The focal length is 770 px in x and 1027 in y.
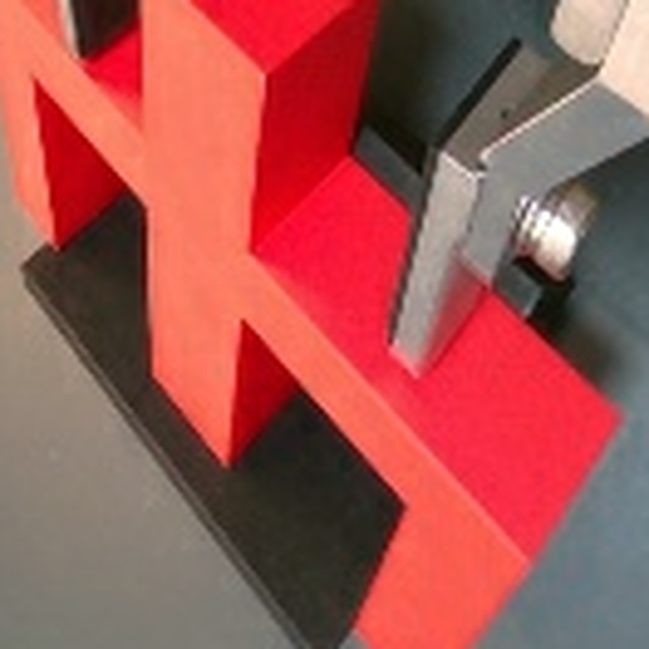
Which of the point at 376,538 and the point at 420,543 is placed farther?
the point at 376,538

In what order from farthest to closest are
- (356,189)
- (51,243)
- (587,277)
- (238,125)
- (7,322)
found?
(7,322), (51,243), (587,277), (356,189), (238,125)

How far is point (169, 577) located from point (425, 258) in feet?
0.507

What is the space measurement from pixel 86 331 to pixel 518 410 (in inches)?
4.81

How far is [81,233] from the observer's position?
0.224 meters

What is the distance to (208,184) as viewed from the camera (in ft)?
0.471

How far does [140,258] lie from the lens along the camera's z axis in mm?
224

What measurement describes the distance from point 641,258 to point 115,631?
182 millimetres

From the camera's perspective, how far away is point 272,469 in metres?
0.201

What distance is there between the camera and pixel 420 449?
0.440 ft

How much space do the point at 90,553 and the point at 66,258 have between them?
0.084m

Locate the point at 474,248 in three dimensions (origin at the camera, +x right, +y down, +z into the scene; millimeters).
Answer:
(22, -9, 118)

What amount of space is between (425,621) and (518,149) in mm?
81

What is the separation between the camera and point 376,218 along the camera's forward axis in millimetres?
154

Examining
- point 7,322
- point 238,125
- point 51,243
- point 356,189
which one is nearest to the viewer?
point 238,125

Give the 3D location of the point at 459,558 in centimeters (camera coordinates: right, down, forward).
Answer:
(2.3, 3.1, 14.0)

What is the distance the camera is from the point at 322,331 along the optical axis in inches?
5.52

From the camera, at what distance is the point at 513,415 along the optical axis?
0.139m

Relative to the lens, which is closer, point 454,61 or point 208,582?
point 454,61

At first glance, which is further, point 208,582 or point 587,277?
point 208,582

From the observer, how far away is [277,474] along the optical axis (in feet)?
0.659

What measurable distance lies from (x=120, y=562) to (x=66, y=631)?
0.034 meters

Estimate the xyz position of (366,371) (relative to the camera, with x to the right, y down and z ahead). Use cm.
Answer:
(0.7, 0.6, 13.8)
